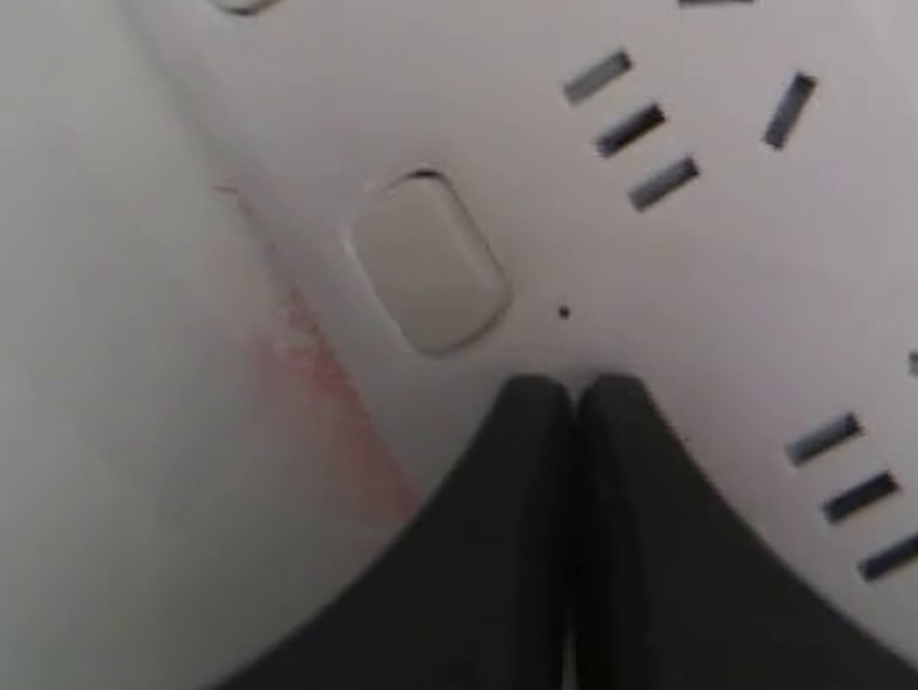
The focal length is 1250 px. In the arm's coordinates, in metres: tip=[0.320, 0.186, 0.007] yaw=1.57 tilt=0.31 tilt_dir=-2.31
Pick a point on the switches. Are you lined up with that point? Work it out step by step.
Switches: at (424, 262)
Where the gripper would land: (611, 466)
Error right in the image ≈ -0.019 m
Error up in the image ≈ 0.023 m
Image right, in the arm's axes = (cos(yaw), sin(yaw)) = (cos(1.57), sin(1.57)) = (0.001, 1.000)
Image up, in the arm's axes = (-sin(yaw), cos(yaw)) = (-1.000, 0.001)
Move = error right × image right + error up × image up = -0.019 × (0.001, 1.000) + 0.023 × (-1.000, 0.001) = (-0.023, -0.019) m
Goal = tip + move = (0.320, 0.186) + (-0.023, -0.019) = (0.297, 0.167) m
Length of the move = √((-0.023)² + (-0.019)²) = 0.030 m
Lined up (within 0.02 m)? 0.030 ≥ 0.02, so no
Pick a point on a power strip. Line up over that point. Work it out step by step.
Power strip: at (817, 242)
Where the gripper would land: (611, 466)
Error right in the image ≈ 0.021 m
Error up in the image ≈ 0.028 m
Image right, in the arm's axes = (cos(yaw), sin(yaw)) = (cos(1.57), sin(1.57)) = (0.001, 1.000)
Image up, in the arm's axes = (-sin(yaw), cos(yaw)) = (-1.000, 0.001)
Move = error right × image right + error up × image up = 0.021 × (0.001, 1.000) + 0.028 × (-1.000, 0.001) = (-0.028, 0.021) m
Goal = tip + move = (0.320, 0.186) + (-0.028, 0.021) = (0.292, 0.207) m
Length of the move = √((-0.028)² + 0.021²) = 0.035 m
Lined up already (within 0.02 m)? 0.035 ≥ 0.02, so no
